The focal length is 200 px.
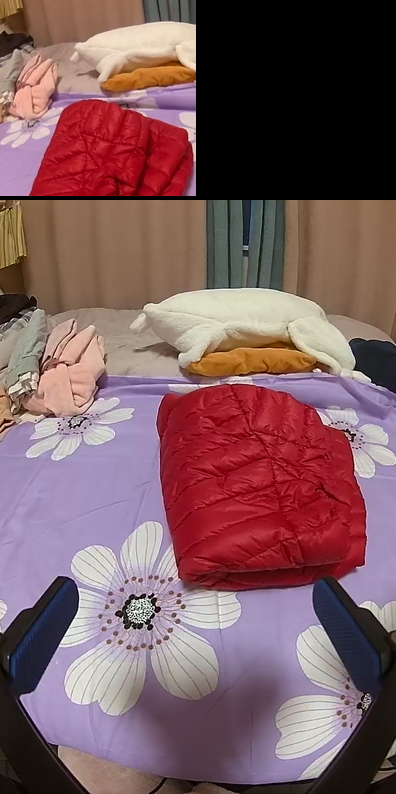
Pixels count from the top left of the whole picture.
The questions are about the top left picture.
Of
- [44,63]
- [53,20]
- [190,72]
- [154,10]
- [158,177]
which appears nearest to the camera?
[158,177]

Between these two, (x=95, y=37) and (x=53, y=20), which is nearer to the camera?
(x=95, y=37)

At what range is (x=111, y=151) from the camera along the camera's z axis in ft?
0.964

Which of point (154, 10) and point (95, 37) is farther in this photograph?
point (154, 10)

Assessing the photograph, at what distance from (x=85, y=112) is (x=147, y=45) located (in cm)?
35.9

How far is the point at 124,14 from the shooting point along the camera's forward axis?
1.208 meters

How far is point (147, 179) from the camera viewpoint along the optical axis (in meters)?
0.270

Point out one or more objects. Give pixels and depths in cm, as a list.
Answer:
- rumpled pink garment (34, 91): 73.1 cm
- jacket (113, 173): 26.3 cm

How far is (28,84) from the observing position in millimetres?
755

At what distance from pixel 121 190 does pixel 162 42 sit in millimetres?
495

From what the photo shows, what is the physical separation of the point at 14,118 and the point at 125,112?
561 millimetres

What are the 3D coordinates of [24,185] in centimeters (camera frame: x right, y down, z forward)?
(-17.8, 18.9, 43.0)

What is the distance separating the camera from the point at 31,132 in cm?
61.4

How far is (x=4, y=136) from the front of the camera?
2.125ft

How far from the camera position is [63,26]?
4.577 feet

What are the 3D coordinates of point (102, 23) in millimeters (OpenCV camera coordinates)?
(17, -491, 1292)

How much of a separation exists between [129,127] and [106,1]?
1.101 metres

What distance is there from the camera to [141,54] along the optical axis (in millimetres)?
607
